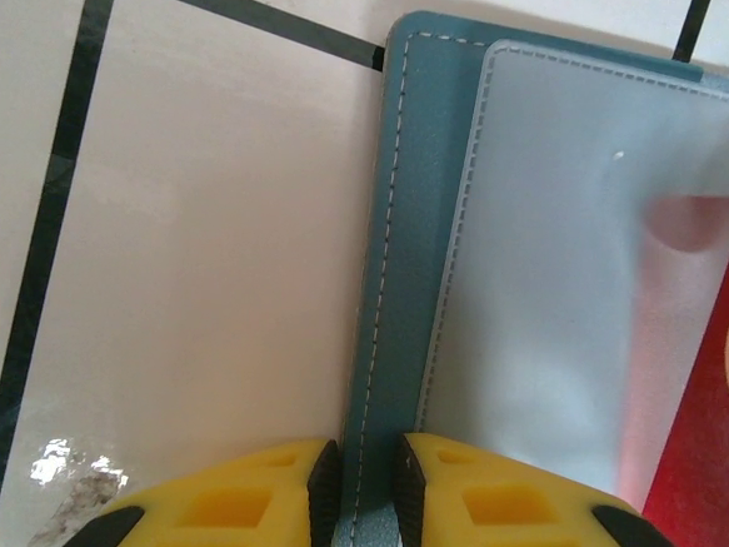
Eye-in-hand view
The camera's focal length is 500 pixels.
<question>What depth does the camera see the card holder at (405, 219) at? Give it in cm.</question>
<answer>About 8.4cm.</answer>
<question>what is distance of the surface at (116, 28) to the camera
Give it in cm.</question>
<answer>About 7.5cm.</answer>
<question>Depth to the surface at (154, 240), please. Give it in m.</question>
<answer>About 0.080m.</answer>
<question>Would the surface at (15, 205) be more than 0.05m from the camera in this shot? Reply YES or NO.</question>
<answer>YES.</answer>
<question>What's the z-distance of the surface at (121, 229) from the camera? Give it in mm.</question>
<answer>About 79mm.</answer>
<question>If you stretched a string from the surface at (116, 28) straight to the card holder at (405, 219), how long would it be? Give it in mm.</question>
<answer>About 54mm.</answer>
